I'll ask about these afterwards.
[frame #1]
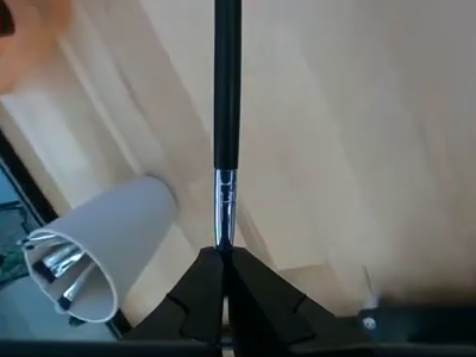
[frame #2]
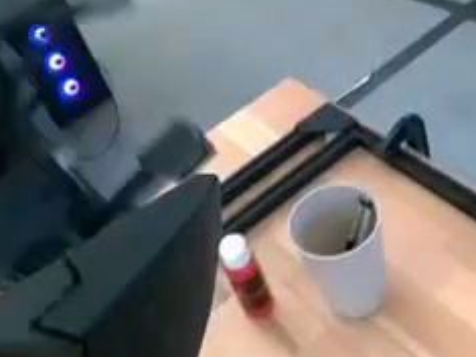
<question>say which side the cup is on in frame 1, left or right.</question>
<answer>left</answer>
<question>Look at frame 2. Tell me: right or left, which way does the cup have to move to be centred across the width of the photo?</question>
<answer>left</answer>
